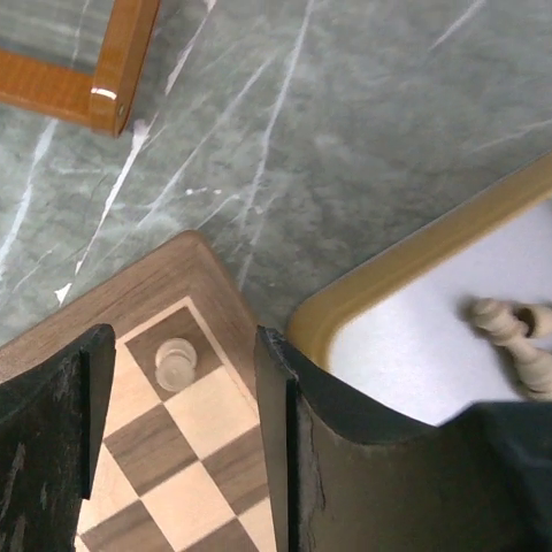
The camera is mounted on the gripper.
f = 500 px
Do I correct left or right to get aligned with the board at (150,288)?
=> left
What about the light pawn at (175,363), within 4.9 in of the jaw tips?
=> yes
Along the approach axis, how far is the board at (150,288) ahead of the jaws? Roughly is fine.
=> 0.05 m
